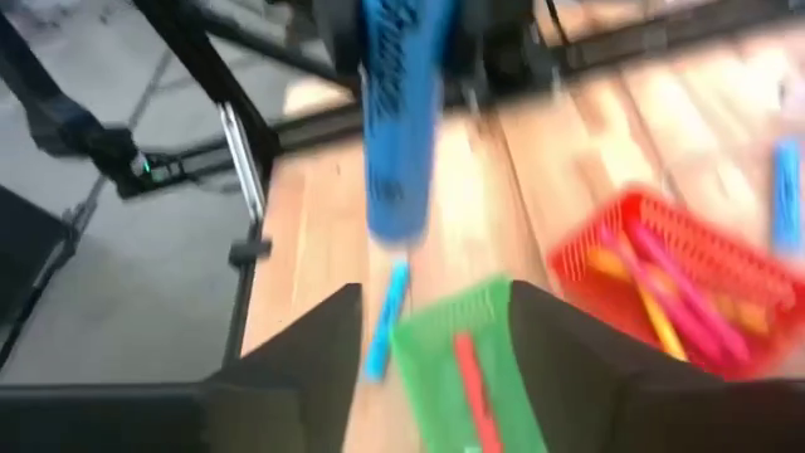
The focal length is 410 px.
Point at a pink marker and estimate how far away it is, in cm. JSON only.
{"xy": [692, 329], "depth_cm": 31.6}
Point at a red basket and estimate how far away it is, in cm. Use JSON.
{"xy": [722, 264], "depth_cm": 32.4}
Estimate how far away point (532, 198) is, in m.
0.452
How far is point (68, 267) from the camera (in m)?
2.043
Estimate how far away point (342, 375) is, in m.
0.079
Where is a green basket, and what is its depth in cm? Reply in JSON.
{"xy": [471, 312], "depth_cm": 36.5}
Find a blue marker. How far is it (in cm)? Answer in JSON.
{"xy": [398, 285], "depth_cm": 42.5}
